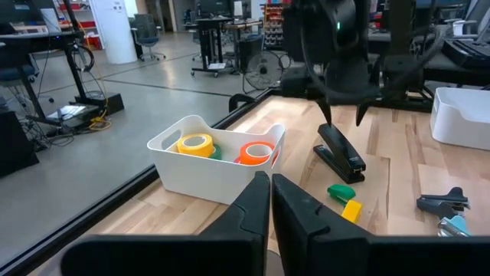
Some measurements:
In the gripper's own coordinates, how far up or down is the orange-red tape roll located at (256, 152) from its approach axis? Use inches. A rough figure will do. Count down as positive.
4
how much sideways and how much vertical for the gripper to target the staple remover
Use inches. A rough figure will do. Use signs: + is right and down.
[10, 5]
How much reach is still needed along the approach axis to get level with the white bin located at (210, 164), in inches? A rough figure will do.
8
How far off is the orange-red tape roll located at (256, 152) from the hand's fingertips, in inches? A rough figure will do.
12
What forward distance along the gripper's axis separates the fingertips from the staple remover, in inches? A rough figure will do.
7
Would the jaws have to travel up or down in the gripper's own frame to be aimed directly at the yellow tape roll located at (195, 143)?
down
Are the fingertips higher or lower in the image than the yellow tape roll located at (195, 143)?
lower
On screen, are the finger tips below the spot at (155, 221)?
no
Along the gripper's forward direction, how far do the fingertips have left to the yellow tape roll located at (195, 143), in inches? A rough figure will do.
13
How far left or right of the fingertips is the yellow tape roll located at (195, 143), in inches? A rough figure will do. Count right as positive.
-4
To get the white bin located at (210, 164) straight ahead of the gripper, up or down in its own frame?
down
